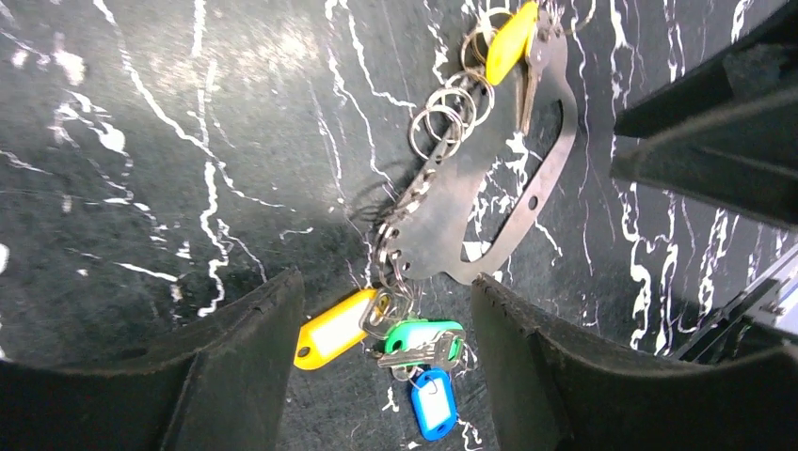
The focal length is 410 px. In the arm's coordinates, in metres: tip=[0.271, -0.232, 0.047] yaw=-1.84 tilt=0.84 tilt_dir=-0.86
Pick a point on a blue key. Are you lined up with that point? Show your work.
Blue key: at (430, 395)
Where the gripper would land if lowered straight down: (347, 258)
Error right in the picture ≈ 0.042 m
Error up in the picture ≈ -0.079 m
Picture right, in the arm's axes = (cos(yaw), sin(yaw)) = (cos(-1.84), sin(-1.84)) = (-0.266, -0.964)
Picture up, in the arm's axes = (-sin(yaw), cos(yaw)) = (0.964, -0.266)
Move = error right · picture right + error up · picture up = 0.042 · (-0.266, -0.964) + (-0.079) · (0.964, -0.266) = (-0.087, -0.019) m
Goal = tip + move = (0.271, -0.232) + (-0.087, -0.019) = (0.184, -0.251) m
Distance to move = √((-0.087)² + (-0.019)²) = 0.089 m
Lined up (within 0.02 m)? 0.089 ≥ 0.02, so no
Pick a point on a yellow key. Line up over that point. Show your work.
Yellow key: at (330, 333)
Where the gripper would land if lowered straight down: (347, 258)
Error right in the picture ≈ -0.010 m
Error up in the picture ≈ -0.031 m
Picture right, in the arm's axes = (cos(yaw), sin(yaw)) = (cos(-1.84), sin(-1.84)) = (-0.266, -0.964)
Picture up, in the arm's axes = (-sin(yaw), cos(yaw)) = (0.964, -0.266)
Move = error right · picture right + error up · picture up = -0.010 · (-0.266, -0.964) + (-0.031) · (0.964, -0.266) = (-0.027, 0.018) m
Goal = tip + move = (0.271, -0.232) + (-0.027, 0.018) = (0.244, -0.214) m
Distance to move = √((-0.027)² + 0.018²) = 0.032 m
Lined up before the move (within 0.02 m)? 0.032 ≥ 0.02, so no
